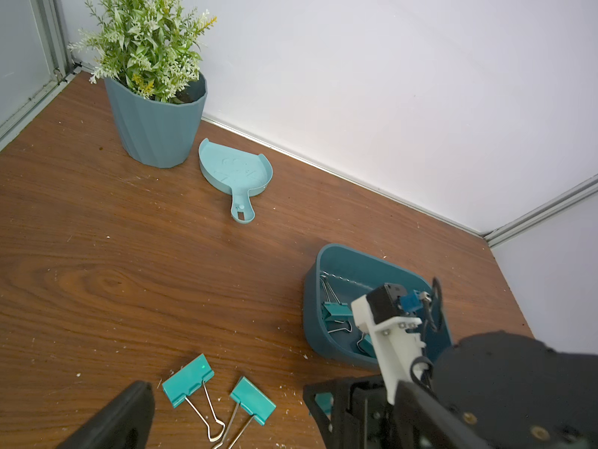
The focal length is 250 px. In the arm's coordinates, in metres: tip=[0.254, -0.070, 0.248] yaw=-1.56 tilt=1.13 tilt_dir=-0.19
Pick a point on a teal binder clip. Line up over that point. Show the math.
Teal binder clip: at (191, 378)
Where the gripper would land: (183, 415)
Offset right in the picture ≈ 0.000 m
Offset up in the picture ≈ 0.032 m
Picture right, in the arm's axes = (cos(yaw), sin(yaw)) = (cos(-1.56), sin(-1.56)) = (0.011, -1.000)
Picture up, in the arm's axes = (-sin(yaw), cos(yaw)) = (1.000, 0.011)
Move = offset right · picture right + offset up · picture up = 0.000 · (0.011, -1.000) + 0.032 · (1.000, 0.011) = (0.032, 0.000) m
Goal = tip + move = (0.254, -0.070) + (0.032, 0.000) = (0.286, -0.070) m
Length of the move = √(0.032² + 0.000²) = 0.032 m
Lined up to begin with (within 0.02 m)? 0.032 ≥ 0.02, so no
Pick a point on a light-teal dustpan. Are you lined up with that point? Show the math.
Light-teal dustpan: at (238, 172)
Where the gripper would land: (183, 415)
Offset right in the picture ≈ 0.030 m
Offset up in the picture ≈ 0.365 m
Picture right, in the arm's axes = (cos(yaw), sin(yaw)) = (cos(-1.56), sin(-1.56)) = (0.011, -1.000)
Picture up, in the arm's axes = (-sin(yaw), cos(yaw)) = (1.000, 0.011)
Move = offset right · picture right + offset up · picture up = 0.030 · (0.011, -1.000) + 0.365 · (1.000, 0.011) = (0.365, -0.026) m
Goal = tip + move = (0.254, -0.070) + (0.365, -0.026) = (0.619, -0.096) m
Length of the move = √(0.365² + (-0.026)²) = 0.366 m
Lined up (within 0.02 m)? 0.366 ≥ 0.02, so no
